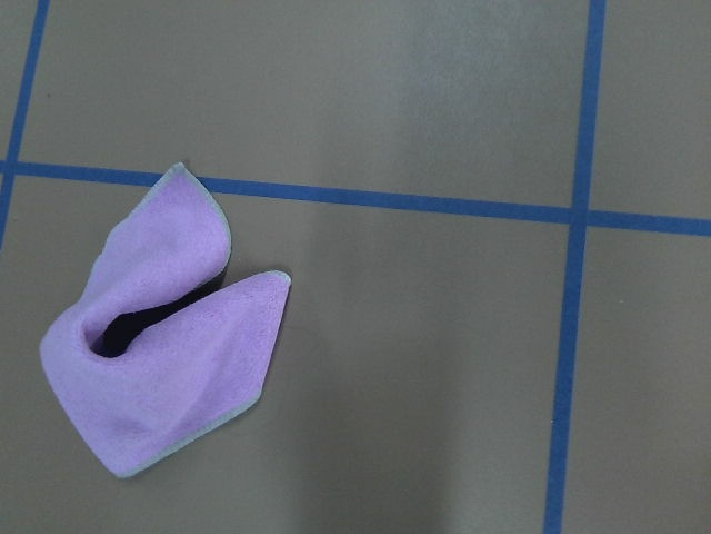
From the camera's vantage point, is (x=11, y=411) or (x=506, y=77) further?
(x=11, y=411)

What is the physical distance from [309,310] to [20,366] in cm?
21.1

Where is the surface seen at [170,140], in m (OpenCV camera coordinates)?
(-0.130, -0.087, 0.359)

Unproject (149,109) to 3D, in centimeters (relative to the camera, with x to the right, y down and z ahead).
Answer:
(-14.7, -11.0, 36.4)

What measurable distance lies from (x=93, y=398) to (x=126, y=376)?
76 millimetres

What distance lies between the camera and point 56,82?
0.38 m

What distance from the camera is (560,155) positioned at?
31.7cm

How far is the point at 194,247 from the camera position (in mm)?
318

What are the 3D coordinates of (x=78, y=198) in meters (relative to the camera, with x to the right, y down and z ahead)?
(-0.198, -0.048, 0.366)

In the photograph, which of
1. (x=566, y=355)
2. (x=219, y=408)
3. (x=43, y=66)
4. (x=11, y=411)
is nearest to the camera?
(x=566, y=355)

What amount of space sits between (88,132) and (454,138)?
26.0cm

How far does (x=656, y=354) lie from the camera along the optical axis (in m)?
0.30

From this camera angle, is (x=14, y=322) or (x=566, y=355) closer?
(x=566, y=355)

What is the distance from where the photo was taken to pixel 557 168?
317 millimetres

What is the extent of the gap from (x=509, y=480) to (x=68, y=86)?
404mm

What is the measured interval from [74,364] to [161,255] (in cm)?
7.8

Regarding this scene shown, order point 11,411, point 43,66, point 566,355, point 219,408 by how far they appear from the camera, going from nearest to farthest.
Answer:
point 566,355 → point 219,408 → point 11,411 → point 43,66

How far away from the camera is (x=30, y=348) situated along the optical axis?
1.178ft

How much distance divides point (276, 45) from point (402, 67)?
0.295ft

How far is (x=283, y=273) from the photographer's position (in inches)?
12.96

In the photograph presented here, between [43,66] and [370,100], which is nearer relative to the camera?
[370,100]

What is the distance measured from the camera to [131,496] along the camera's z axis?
0.34 meters

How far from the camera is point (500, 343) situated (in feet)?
1.02
